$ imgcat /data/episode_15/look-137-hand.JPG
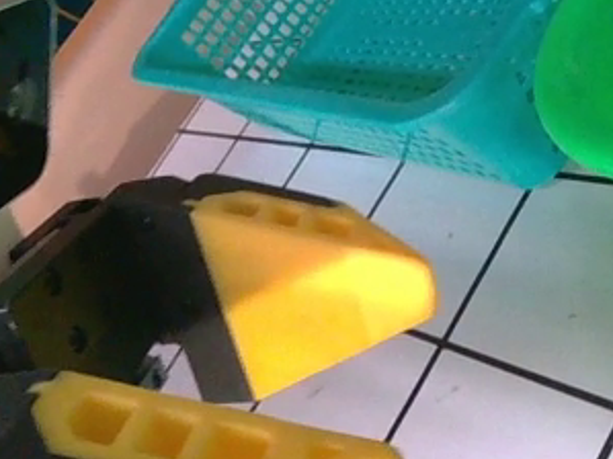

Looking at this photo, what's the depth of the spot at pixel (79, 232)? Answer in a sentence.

Measured from the camera, the spot at pixel (79, 232) is 7.5in away.

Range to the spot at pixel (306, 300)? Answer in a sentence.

Judging by eye, the spot at pixel (306, 300) is 7.9in from the camera.

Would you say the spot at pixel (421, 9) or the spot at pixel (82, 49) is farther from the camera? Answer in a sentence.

Comparing how far the spot at pixel (421, 9) and the spot at pixel (82, 49) are from the camera, the farther is the spot at pixel (82, 49).

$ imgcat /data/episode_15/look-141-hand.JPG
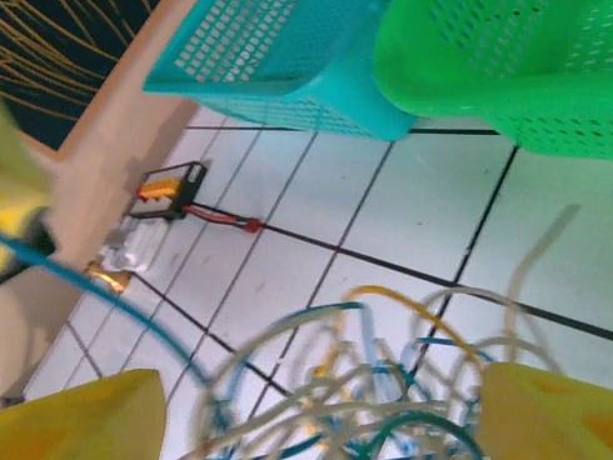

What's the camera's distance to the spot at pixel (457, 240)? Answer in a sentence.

From where the picture was taken, the spot at pixel (457, 240) is about 11.1in away.

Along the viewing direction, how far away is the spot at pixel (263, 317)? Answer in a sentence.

Seen from the camera, the spot at pixel (263, 317) lies at a depth of 14.6in.

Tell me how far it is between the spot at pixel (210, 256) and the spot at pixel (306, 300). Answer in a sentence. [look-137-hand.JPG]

The spot at pixel (210, 256) and the spot at pixel (306, 300) sit about 1.0in from each other.

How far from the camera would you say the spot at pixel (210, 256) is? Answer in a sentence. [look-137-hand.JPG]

The camera's distance to the spot at pixel (210, 256) comes out to 8.0in.

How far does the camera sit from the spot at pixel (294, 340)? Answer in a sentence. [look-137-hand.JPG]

The spot at pixel (294, 340) sits 8.2in from the camera.

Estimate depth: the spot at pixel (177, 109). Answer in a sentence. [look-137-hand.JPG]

Along the camera's viewing axis, the spot at pixel (177, 109) is 30.4in out.

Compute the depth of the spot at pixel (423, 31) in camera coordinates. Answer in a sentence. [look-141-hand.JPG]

The depth at the spot at pixel (423, 31) is 10.1in.

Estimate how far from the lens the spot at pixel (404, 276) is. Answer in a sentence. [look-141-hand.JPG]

The z-distance from the camera to the spot at pixel (404, 276) is 11.7in.

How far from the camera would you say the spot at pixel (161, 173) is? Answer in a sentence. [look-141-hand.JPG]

Seen from the camera, the spot at pixel (161, 173) lies at a depth of 24.3in.

